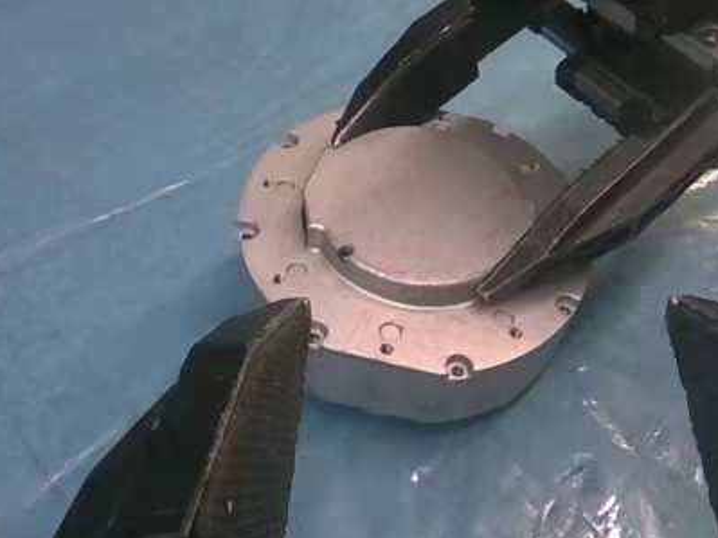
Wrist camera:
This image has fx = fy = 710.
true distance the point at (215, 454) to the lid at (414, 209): 12 cm
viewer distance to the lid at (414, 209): 18 cm
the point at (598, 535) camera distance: 16 cm
